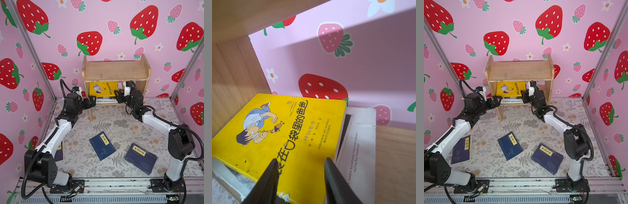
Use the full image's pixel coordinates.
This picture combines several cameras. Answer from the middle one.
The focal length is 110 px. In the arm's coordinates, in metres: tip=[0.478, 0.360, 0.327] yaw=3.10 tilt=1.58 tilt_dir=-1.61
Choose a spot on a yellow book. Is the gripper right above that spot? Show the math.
Yellow book: at (281, 134)
Going straight down, the gripper lands at: (309, 190)
Offset right in the picture: about -0.034 m
Offset up in the picture: about 0.069 m
Picture right, in the arm's axes = (cos(yaw), sin(yaw)) = (cos(3.10), sin(3.10)) = (-0.999, 0.042)
Picture up, in the arm's axes = (-sin(yaw), cos(yaw)) = (-0.042, -0.999)
Move = offset right * picture right + offset up * picture up = -0.034 * (-0.999, 0.042) + 0.069 * (-0.042, -0.999) = (0.031, -0.070) m
Goal = tip + move = (0.478, 0.360) + (0.031, -0.070) = (0.509, 0.290) m
Length of the move = sqrt(0.031^2 + (-0.070)^2) = 0.077 m
Lined up (within 0.02 m)? 0.077 >= 0.02, so no
